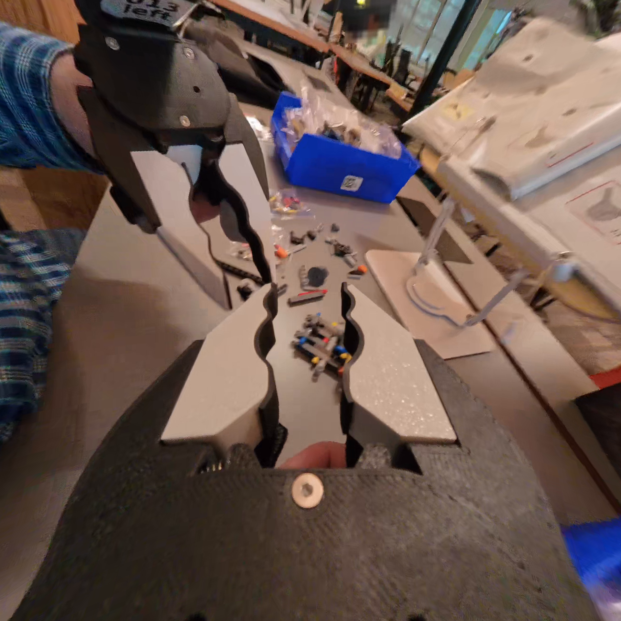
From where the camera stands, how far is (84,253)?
0.289m

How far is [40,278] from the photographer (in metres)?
0.270

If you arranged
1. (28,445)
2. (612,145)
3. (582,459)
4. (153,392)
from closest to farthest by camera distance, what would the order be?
(153,392), (28,445), (612,145), (582,459)

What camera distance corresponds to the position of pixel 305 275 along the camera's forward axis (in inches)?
14.72

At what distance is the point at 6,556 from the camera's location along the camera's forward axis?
15.1 centimetres

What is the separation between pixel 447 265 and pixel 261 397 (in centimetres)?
57.4

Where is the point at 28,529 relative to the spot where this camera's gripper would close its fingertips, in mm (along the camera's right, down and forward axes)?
(-173, 149, 7)

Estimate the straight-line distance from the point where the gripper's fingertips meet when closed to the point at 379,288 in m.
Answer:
0.294

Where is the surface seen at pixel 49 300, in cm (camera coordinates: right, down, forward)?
(-25.0, -0.9, 25.0)

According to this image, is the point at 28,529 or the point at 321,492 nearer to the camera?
the point at 321,492

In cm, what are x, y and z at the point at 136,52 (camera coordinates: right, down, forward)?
(-9.4, -13.9, 14.0)

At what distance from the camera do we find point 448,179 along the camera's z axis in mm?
341

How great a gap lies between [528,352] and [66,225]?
3.797 feet

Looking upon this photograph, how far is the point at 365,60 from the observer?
4.198 meters

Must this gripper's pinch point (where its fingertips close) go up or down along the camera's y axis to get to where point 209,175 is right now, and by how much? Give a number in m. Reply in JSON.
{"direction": "up", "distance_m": 0.084}

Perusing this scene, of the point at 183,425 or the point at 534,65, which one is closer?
the point at 183,425

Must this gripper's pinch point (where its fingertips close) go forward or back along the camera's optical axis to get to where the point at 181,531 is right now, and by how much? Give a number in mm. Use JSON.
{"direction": "back", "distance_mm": 108}

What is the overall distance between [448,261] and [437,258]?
26mm

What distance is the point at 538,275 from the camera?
0.882 ft

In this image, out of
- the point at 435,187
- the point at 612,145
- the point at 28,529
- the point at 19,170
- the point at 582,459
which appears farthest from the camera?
the point at 435,187

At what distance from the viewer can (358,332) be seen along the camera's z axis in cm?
9.7

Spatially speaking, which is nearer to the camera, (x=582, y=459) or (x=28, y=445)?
(x=28, y=445)

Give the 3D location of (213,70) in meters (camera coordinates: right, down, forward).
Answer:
(-0.061, -0.151, 0.164)

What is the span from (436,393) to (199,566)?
0.211 ft

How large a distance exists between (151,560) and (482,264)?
717 mm

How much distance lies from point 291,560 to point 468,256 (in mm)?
694

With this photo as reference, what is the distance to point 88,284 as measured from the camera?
0.269m
